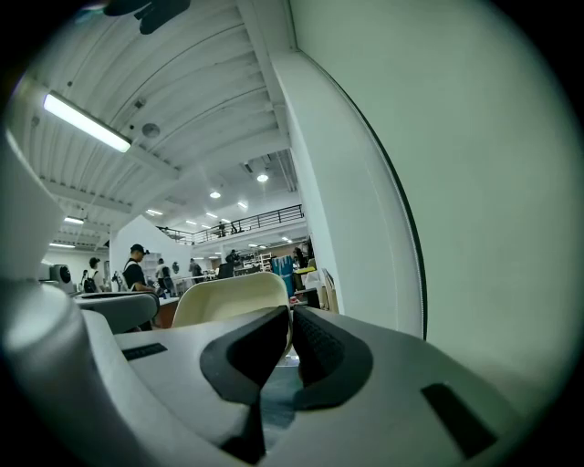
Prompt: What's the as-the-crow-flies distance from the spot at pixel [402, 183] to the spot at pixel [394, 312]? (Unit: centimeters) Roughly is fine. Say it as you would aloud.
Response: Thirty-six centimetres.

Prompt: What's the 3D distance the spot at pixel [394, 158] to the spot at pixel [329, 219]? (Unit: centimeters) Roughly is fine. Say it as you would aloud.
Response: Twenty-six centimetres.

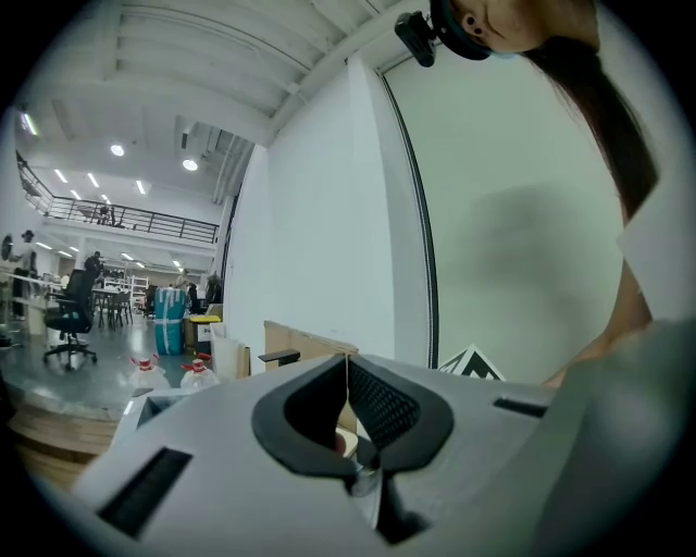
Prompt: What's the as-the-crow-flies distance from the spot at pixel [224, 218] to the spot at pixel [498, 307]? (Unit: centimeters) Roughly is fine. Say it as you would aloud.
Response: Seven hundred eleven centimetres.

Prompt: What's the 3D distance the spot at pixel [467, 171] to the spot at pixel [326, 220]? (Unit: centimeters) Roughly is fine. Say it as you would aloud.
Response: Fifty-one centimetres.

